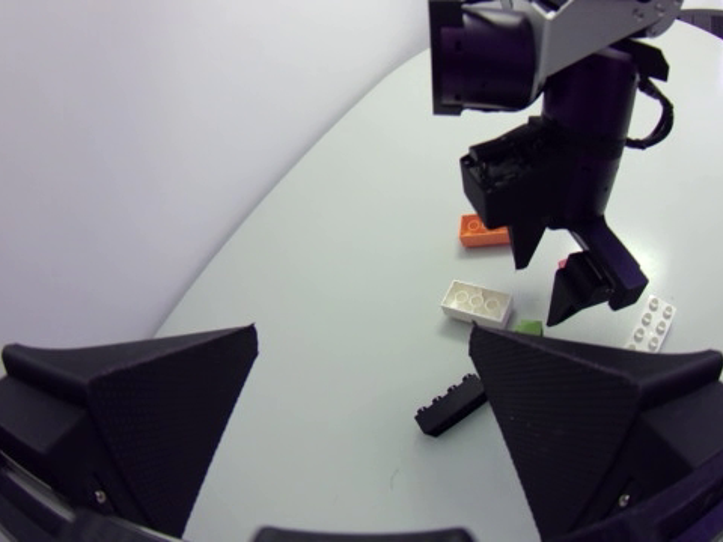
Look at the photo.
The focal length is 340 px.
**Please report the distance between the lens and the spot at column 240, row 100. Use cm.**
I'd say 57.8 cm.

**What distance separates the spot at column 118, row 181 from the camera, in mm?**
Depth: 486 mm.

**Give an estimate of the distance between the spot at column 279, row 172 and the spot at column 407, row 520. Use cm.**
Around 66.1 cm, point to point.

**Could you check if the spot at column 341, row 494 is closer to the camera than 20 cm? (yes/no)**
No

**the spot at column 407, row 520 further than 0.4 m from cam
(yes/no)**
No

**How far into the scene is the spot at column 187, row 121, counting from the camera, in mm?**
It's 530 mm away.

